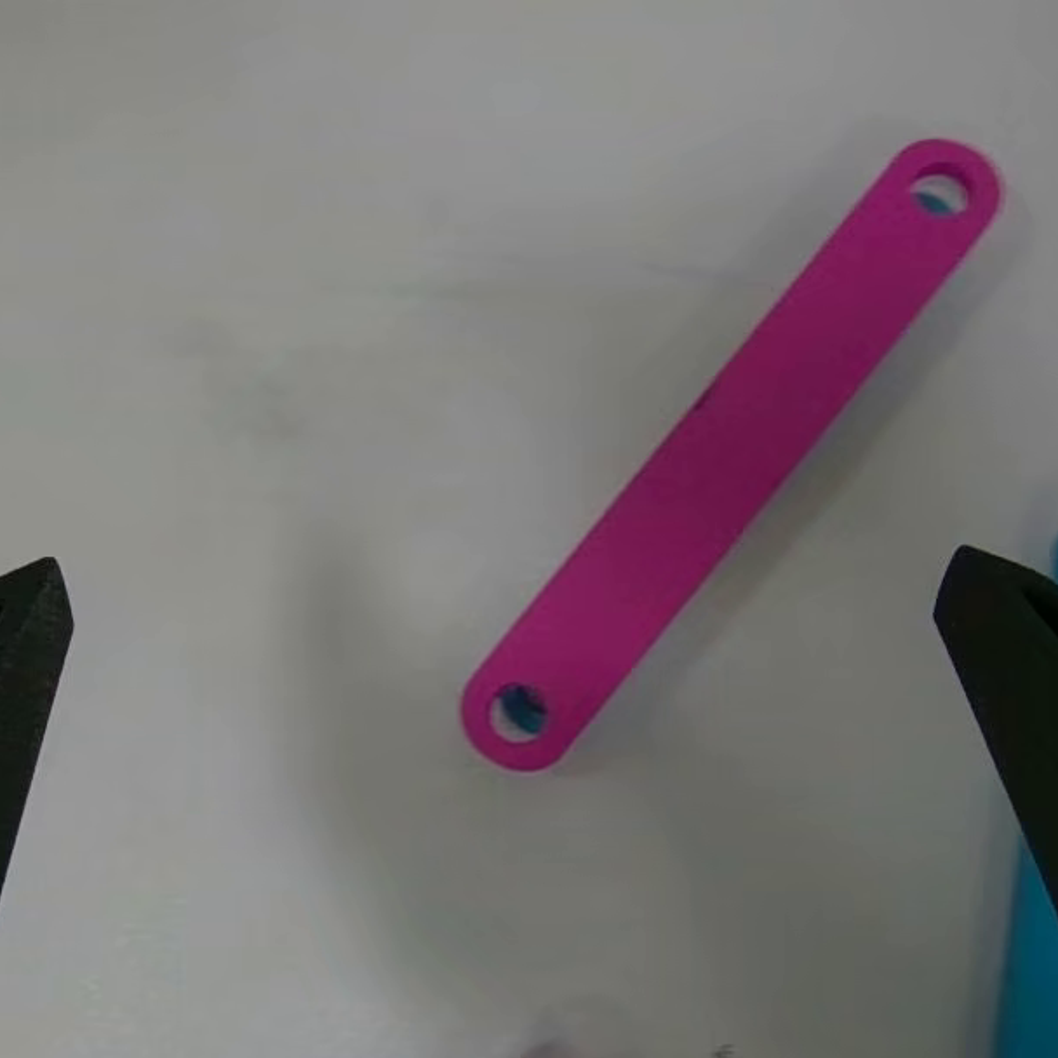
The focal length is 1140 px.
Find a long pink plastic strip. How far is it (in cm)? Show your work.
Location: (723, 463)
Edges: (486, 754), (974, 150)
Apparent span = √((974 - 486)² + (754 - 150)²) = 777 px
Real span ≈ 13.2 cm
Depth = focal length × real span / apparent span = 1140 × 13.2 / 777 = 19.4 cm
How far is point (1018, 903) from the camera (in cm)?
18.2
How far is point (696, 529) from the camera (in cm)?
18.8
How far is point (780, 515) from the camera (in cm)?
19.9
